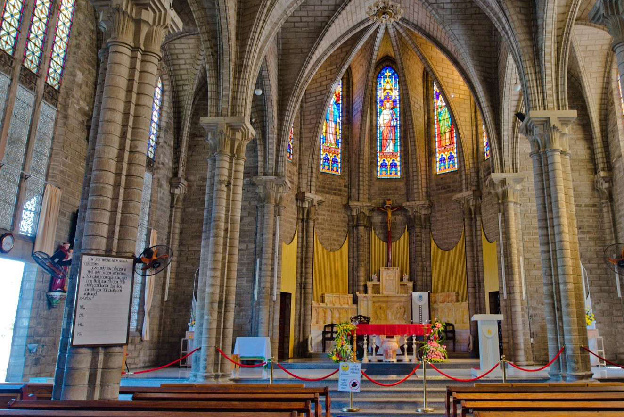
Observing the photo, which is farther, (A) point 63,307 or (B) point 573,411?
(A) point 63,307

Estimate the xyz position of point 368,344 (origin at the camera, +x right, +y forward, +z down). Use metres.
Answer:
(2.02, 18.77, 4.76)

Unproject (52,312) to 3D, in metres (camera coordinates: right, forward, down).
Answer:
(-6.56, 14.58, 2.63)

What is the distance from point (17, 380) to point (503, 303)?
14306 mm

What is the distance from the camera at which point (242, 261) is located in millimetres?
20710

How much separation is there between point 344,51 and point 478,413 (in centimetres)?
2002

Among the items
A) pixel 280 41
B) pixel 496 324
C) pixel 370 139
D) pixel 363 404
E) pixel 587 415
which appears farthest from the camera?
pixel 370 139

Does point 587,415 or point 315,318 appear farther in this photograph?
point 315,318

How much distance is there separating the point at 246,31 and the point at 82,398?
10.3 m

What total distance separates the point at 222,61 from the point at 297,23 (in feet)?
20.5

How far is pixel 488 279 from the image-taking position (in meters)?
20.6

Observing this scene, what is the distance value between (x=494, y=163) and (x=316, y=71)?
8.60m

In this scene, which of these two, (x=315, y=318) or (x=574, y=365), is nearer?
(x=574, y=365)

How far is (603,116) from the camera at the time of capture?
1772 centimetres

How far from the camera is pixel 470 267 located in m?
21.6

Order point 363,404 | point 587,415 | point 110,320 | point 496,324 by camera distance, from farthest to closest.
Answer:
1. point 496,324
2. point 363,404
3. point 110,320
4. point 587,415

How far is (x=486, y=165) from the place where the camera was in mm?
20957

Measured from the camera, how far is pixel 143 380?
1418cm

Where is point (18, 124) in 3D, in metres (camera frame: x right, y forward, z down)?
(-6.97, 13.48, -2.05)

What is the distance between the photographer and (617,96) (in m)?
16.9

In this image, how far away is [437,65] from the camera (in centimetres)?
2247

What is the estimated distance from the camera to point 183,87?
20129 mm

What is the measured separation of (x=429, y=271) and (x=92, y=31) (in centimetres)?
1573
